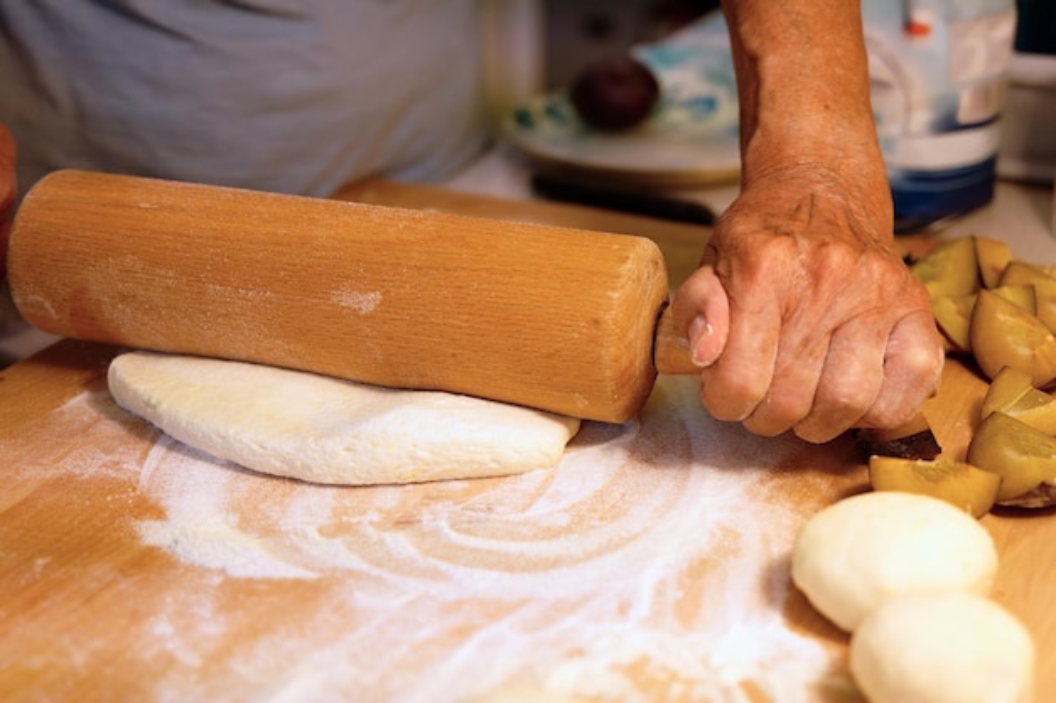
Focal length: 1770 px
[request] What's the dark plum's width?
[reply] Around 41 millimetres.
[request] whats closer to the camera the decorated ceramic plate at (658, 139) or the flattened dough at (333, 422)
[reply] The flattened dough.
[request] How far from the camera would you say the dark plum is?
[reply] Around 1009 millimetres.
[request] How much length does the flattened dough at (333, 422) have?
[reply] Around 176 millimetres.
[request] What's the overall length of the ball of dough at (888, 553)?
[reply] Around 67 millimetres.
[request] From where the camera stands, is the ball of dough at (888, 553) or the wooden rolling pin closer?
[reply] The ball of dough.
